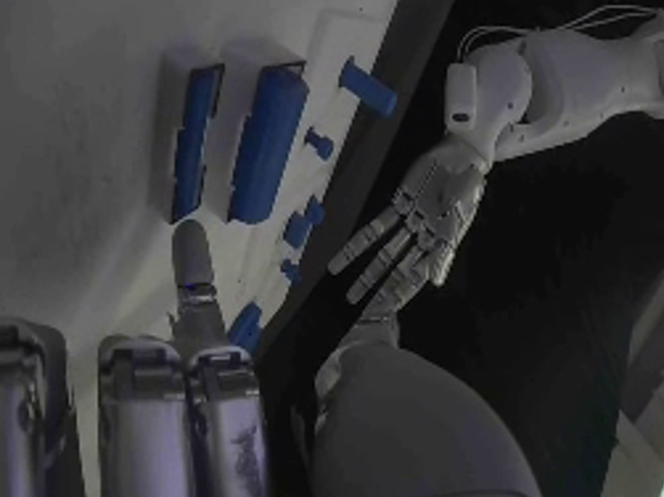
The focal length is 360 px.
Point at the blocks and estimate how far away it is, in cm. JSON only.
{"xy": [268, 138], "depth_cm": 16.4}
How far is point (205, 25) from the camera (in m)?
0.13
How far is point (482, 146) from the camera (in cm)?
37.6
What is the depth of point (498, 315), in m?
0.79
